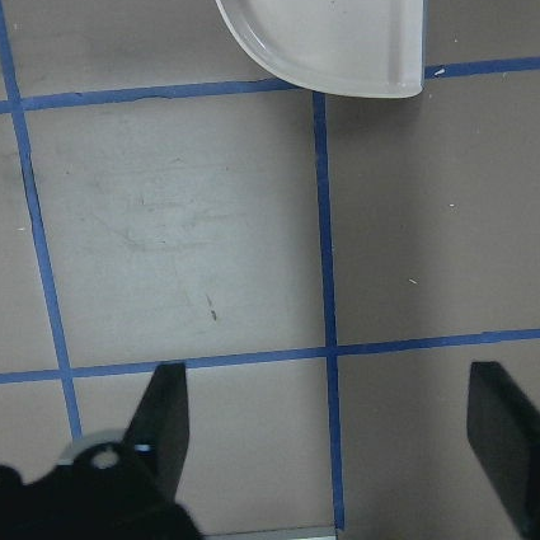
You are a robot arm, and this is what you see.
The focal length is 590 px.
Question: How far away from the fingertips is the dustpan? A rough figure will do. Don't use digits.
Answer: Fourteen inches.

